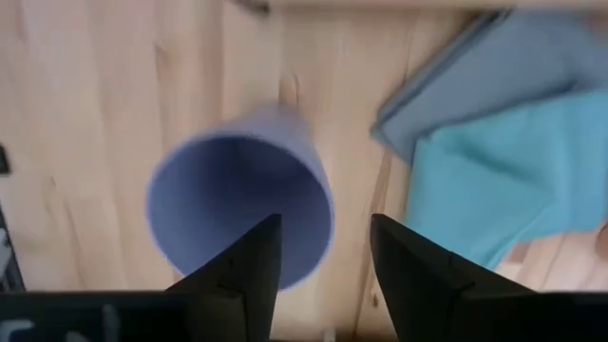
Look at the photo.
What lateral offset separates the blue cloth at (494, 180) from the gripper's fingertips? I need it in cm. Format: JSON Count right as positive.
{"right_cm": 12.8}
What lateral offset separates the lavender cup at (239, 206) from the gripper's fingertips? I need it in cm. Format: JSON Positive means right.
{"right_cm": -5.2}
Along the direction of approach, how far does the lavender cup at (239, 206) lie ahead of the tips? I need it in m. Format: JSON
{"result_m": 0.090}
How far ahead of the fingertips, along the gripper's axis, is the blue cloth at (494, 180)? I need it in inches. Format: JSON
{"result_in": 4.3}
